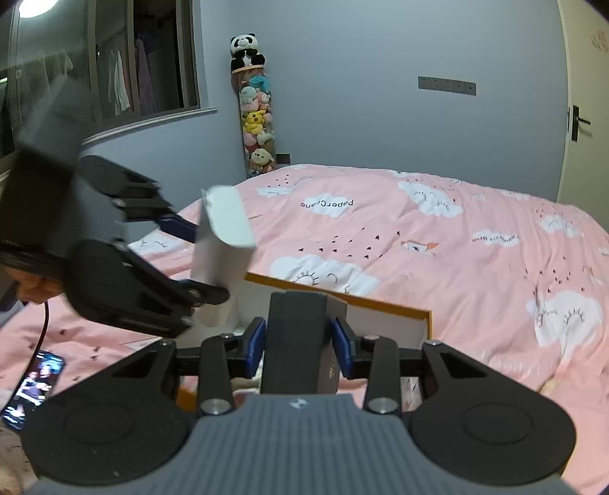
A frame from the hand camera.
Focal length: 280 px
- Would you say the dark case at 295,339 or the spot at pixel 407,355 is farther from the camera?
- Looks like the dark case at 295,339.
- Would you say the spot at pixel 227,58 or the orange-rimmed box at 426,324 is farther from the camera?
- Looks like the spot at pixel 227,58.
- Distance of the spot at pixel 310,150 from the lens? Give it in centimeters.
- 220 centimeters, roughly.
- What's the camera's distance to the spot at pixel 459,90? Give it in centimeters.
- It's about 149 centimeters away.
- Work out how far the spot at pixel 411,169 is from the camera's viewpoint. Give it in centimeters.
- It's 190 centimeters away.
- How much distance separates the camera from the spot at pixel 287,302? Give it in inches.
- The depth is 5 inches.
